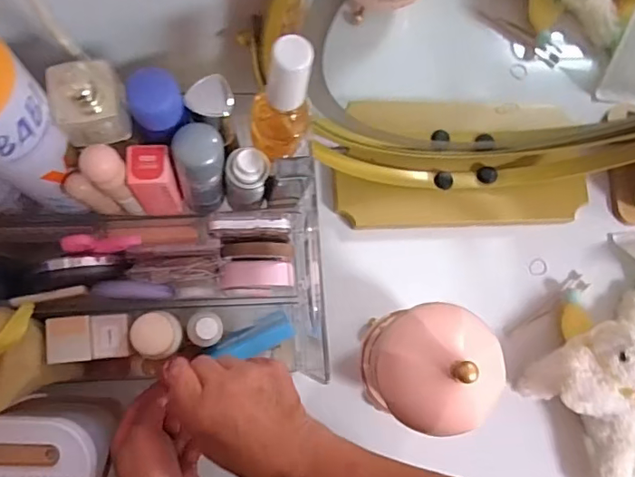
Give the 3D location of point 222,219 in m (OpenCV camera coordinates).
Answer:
(-0.075, -0.014, 0.400)

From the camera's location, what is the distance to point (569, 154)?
1.921ft

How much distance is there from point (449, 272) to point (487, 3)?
0.346 m

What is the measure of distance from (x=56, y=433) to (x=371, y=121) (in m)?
0.458

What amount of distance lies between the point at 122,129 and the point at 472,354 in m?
0.329

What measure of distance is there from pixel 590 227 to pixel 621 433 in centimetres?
23.6

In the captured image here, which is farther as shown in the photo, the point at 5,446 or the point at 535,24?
the point at 535,24

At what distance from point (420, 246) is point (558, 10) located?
33.9cm

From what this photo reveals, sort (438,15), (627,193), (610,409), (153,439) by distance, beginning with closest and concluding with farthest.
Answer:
(153,439) < (610,409) < (627,193) < (438,15)

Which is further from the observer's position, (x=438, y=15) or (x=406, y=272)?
(x=438, y=15)

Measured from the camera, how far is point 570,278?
629 mm

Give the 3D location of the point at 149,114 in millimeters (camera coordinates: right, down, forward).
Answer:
(-111, -81, 334)

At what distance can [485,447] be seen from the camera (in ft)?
2.041

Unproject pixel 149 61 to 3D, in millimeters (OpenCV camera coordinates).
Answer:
(-133, -139, 403)

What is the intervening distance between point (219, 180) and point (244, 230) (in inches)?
2.02

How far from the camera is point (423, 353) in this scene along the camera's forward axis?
16.83 inches

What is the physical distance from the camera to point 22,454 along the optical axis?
0.370 meters

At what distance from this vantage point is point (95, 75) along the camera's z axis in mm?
306

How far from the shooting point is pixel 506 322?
24.14 inches

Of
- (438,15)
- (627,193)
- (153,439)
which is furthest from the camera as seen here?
(438,15)

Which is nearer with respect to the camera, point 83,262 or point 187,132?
point 187,132

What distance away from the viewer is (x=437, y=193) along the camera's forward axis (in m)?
0.608

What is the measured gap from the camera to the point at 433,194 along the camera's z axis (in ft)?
1.999
